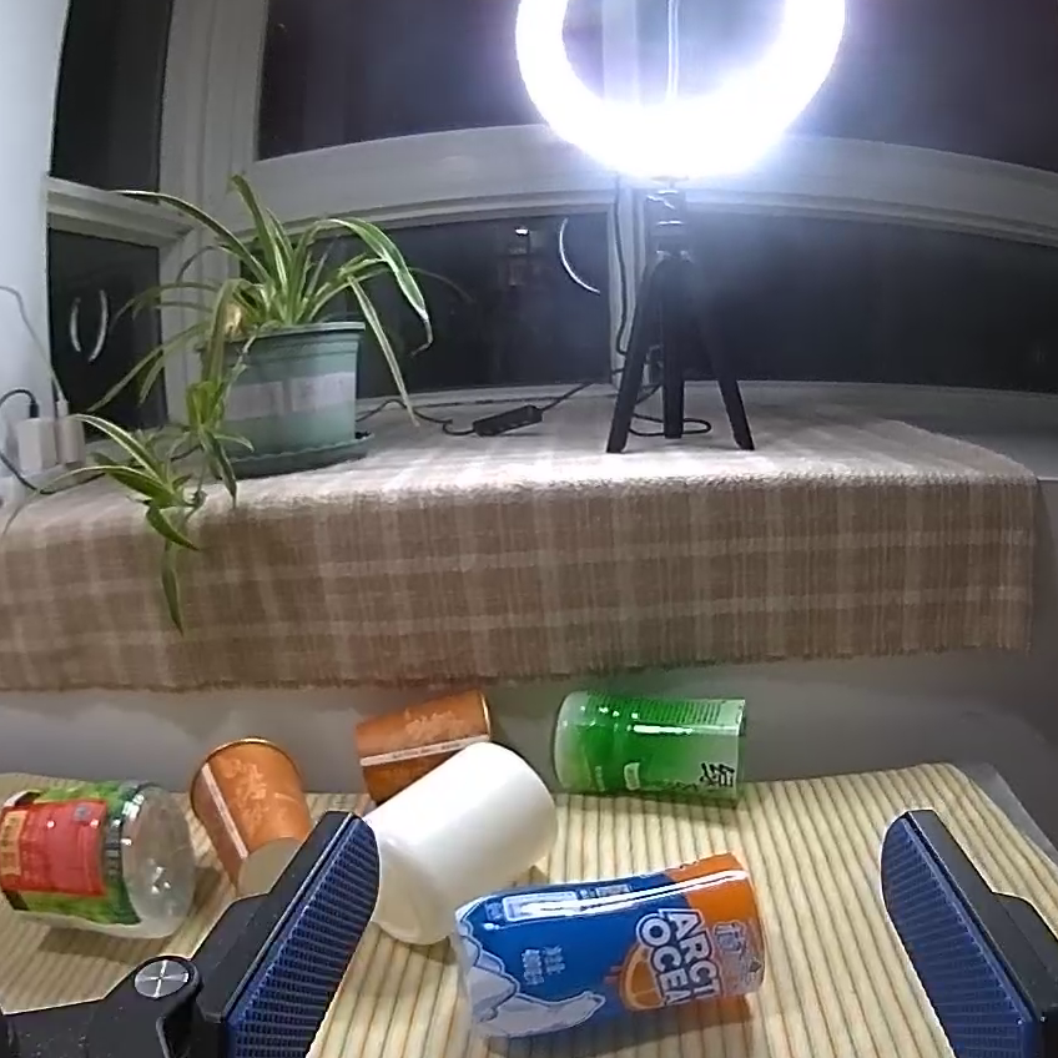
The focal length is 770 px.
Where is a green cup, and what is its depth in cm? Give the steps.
Position in the image: (653, 742)
Opposite edges: (552, 742), (740, 751)
Apparent span = √((740 - 552)² + (751 - 742)²) = 188 px
Physical span ≈ 11.1 cm
Distance from the camera = focal length · physical span / apparent span = 770 · 11.1 / 188 = 45.5 cm
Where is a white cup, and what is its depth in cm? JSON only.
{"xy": [465, 840], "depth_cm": 33.7}
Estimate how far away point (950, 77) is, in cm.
101.9
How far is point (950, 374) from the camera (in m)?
1.203
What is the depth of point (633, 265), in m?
1.096
